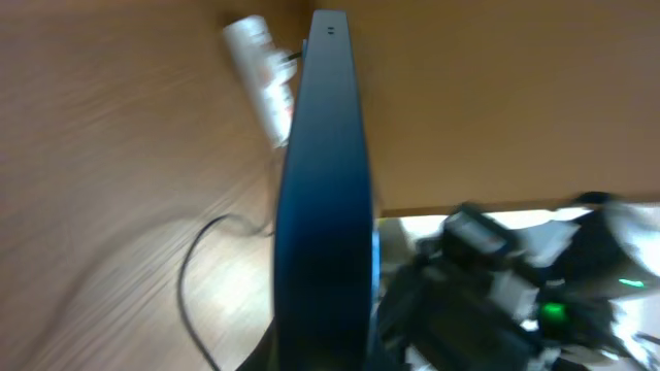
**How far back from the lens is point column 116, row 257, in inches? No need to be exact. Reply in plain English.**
Relative to the camera, point column 116, row 257 sits at a depth of 12 inches.

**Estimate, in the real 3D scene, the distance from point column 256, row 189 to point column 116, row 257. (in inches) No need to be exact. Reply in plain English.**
From point column 256, row 189 to point column 116, row 257 it is 9 inches.

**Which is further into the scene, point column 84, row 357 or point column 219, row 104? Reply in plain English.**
Measured from the camera, the farther of point column 84, row 357 and point column 219, row 104 is point column 219, row 104.

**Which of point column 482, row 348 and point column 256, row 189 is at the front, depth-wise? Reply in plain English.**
Of point column 482, row 348 and point column 256, row 189, the lower depth value goes to point column 482, row 348.

